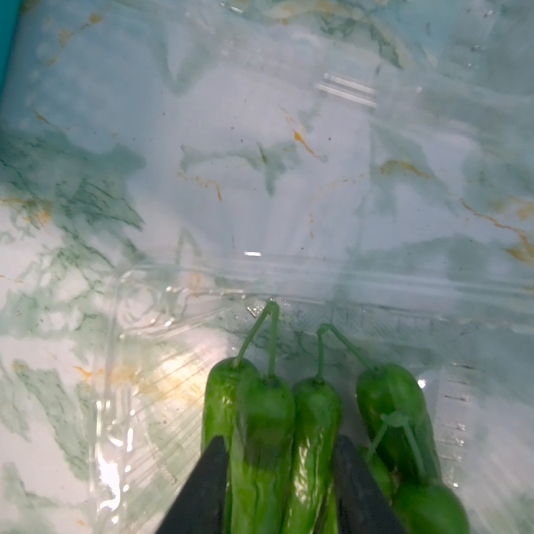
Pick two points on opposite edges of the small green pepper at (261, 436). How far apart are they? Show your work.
Real size ≈ 2.0 cm
Endpoints: (233, 434), (293, 439)
Apparent size = √((293 − 233)² + (439 − 434)²) = 60 px
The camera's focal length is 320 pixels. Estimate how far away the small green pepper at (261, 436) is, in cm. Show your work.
Distance from the camera = focal length × real size ÷ apparent size = 320 × 2.0 ÷ 60 = 10.7 cm
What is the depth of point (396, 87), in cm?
12.5
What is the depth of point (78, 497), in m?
0.160
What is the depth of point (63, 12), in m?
0.149
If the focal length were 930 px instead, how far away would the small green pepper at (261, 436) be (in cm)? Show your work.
Distance from the camera = focal length × real size ÷ apparent size = 930 × 2.0 ÷ 60 = 31.0 cm
